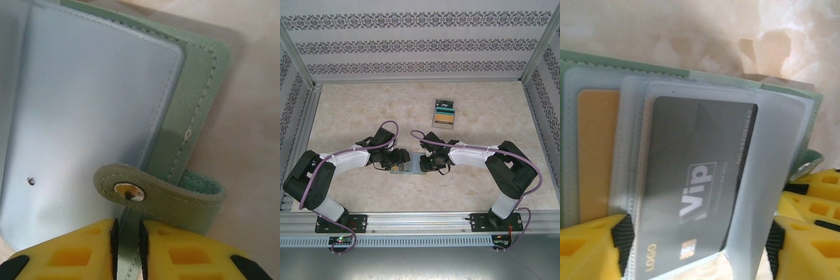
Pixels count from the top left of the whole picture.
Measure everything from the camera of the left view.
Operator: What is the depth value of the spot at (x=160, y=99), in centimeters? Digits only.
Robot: 7.5
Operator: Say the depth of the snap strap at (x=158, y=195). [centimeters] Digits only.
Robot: 7.7
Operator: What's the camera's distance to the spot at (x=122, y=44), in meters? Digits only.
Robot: 0.074
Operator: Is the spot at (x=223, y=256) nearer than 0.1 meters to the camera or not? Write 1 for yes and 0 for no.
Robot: 1
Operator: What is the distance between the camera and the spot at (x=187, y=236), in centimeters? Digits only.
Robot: 7.5
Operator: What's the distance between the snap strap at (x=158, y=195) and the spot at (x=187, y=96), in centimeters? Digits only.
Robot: 3.3
